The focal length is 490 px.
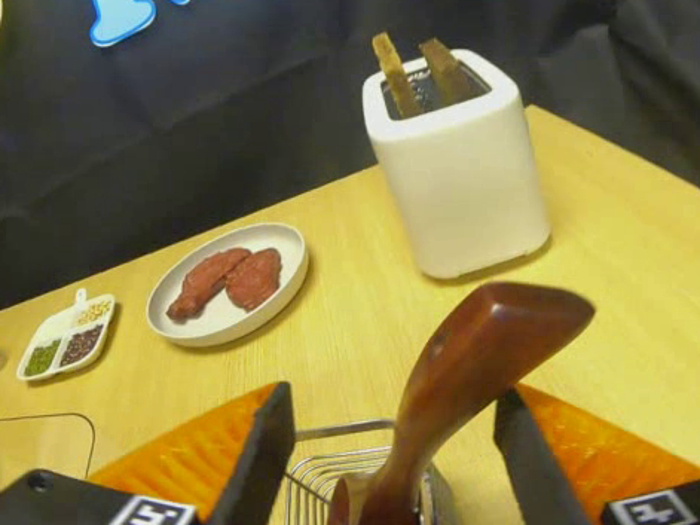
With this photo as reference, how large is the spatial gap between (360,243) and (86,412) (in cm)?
34.5

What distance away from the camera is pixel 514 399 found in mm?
133

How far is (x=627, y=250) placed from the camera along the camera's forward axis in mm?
312

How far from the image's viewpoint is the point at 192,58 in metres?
0.67

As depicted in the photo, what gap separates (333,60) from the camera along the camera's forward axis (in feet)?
2.37

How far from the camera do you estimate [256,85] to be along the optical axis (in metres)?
0.72

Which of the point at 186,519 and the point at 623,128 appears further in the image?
the point at 623,128

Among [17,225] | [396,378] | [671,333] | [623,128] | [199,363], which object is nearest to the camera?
[671,333]

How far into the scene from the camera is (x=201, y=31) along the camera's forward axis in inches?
25.79

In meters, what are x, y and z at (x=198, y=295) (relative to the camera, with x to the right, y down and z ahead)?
(-0.159, 0.043, 0.487)

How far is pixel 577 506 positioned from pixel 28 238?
92.5 centimetres

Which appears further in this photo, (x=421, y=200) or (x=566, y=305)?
(x=421, y=200)

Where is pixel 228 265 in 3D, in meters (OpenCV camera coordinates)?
(-0.133, 0.006, 0.512)

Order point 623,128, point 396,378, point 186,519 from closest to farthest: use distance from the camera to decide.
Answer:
point 186,519 → point 396,378 → point 623,128

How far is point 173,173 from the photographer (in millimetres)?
756

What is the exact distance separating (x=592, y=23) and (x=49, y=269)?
1.17 m

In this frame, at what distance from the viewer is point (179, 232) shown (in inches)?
31.77

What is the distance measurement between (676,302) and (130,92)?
2.584ft

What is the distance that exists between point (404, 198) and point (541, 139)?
0.28 m

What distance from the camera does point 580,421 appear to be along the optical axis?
114mm

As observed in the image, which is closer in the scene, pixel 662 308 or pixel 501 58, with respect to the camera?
pixel 662 308

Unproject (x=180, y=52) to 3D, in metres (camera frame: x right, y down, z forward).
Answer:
(-0.281, -0.369, 0.665)

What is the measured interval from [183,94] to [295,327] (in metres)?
0.52
